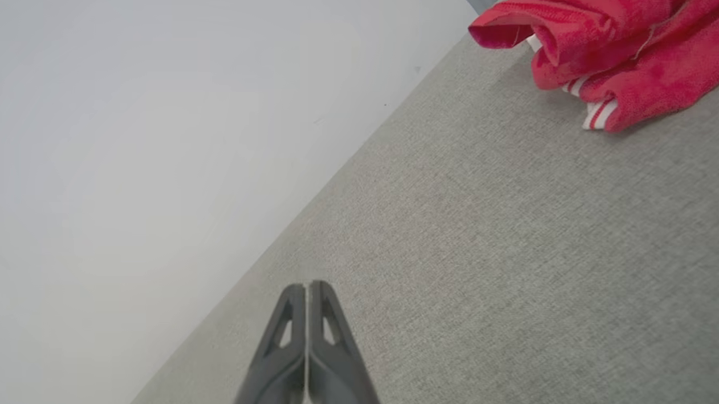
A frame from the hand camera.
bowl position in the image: Not found
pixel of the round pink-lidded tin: No round pink-lidded tin in view
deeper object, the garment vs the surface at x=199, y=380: The surface at x=199, y=380
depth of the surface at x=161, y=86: 0.549 meters
